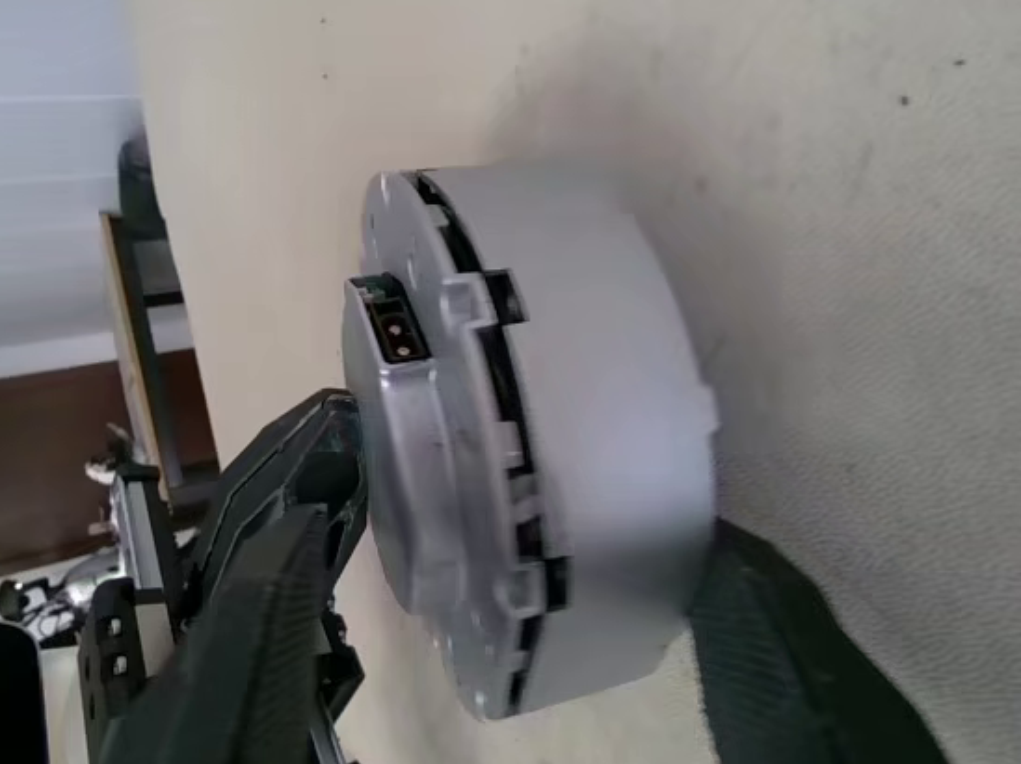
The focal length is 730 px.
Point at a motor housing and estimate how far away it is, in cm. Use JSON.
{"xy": [603, 329], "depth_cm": 8.9}
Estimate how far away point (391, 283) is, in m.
0.108
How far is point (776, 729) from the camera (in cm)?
7.2
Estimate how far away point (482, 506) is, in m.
0.087
